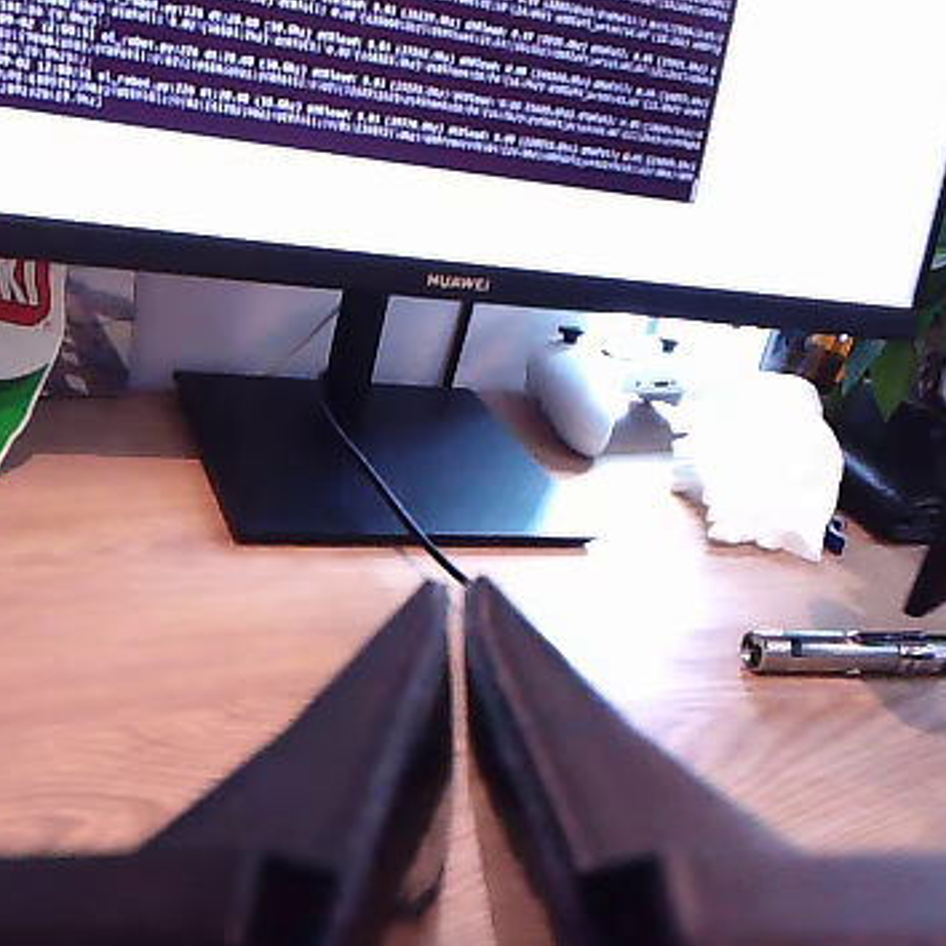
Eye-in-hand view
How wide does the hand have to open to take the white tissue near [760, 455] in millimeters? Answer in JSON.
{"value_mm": 92}
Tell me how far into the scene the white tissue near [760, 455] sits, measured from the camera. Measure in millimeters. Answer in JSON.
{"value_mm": 666}
